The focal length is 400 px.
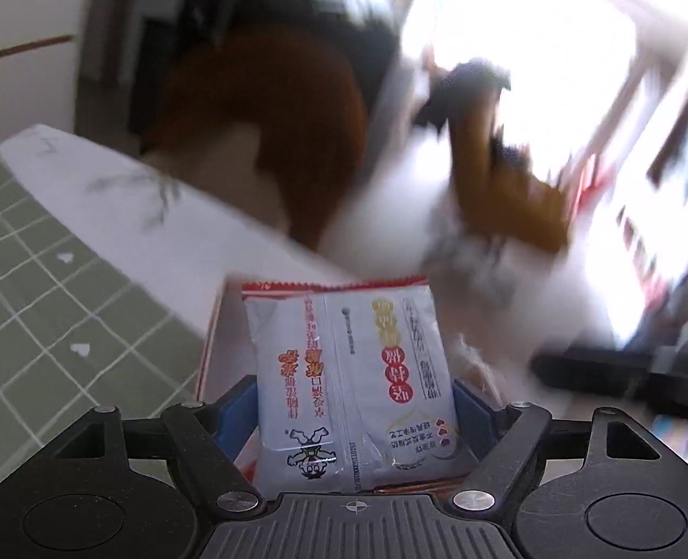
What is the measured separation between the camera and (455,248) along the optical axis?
2.21 metres

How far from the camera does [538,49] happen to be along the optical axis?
10.799ft

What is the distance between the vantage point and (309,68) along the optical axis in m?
0.79

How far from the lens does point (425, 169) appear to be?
293.2cm

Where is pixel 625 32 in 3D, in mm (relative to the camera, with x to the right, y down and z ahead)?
(2854, -2561, 2765)

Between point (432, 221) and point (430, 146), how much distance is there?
1.36m

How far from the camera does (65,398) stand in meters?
0.21

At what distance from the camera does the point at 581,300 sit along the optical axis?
2349mm

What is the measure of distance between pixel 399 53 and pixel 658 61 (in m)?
3.42

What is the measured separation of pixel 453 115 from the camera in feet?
5.55

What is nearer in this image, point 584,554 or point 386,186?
point 584,554

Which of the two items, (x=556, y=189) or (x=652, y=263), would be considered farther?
(x=652, y=263)

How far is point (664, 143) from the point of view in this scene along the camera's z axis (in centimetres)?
268.9

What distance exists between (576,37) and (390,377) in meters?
4.48

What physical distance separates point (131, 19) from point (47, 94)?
1.85 metres

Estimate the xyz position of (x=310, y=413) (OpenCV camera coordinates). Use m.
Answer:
(-0.011, 0.042, 0.123)

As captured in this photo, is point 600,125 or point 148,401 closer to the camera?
point 148,401

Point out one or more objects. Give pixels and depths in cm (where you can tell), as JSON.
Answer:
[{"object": "white snack packet", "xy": [349, 384], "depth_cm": 12.8}, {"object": "counter", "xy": [140, 191], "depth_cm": 39.2}, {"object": "green gridded mat", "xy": [6, 309]}, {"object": "pink box", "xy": [212, 341]}]
